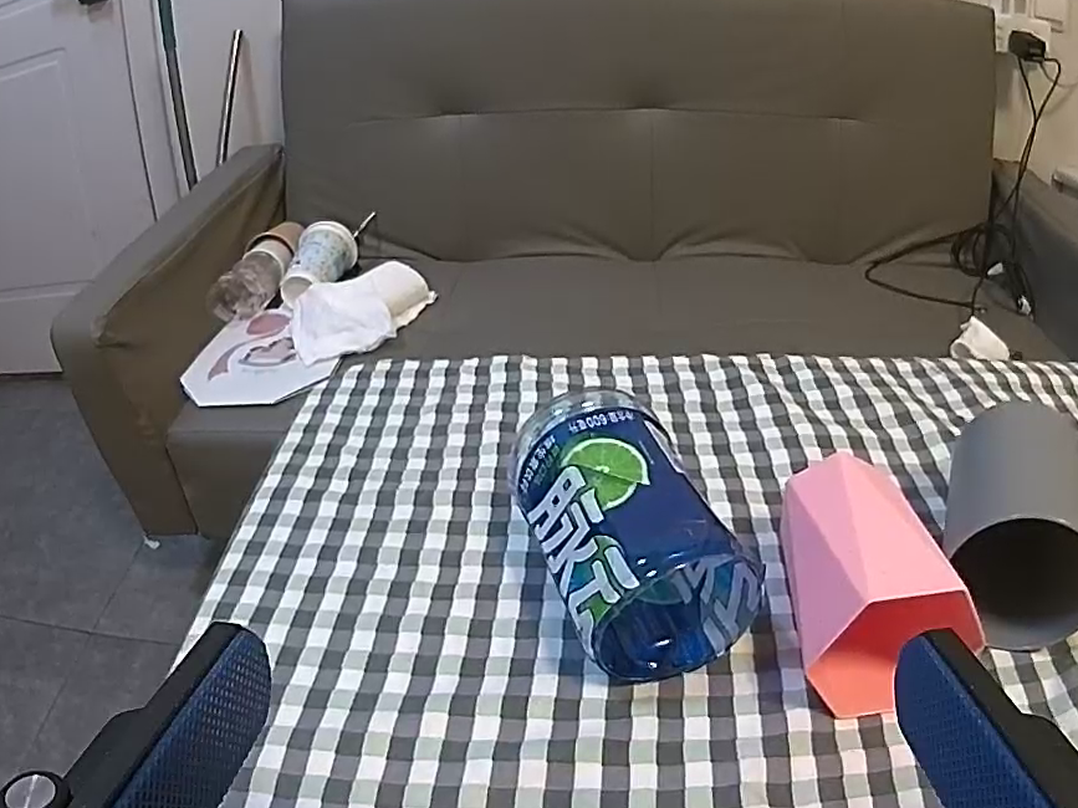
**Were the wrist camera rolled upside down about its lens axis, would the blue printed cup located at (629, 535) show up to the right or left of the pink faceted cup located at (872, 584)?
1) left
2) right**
2

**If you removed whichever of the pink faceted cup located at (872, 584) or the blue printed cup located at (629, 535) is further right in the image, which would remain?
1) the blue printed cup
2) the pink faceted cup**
1

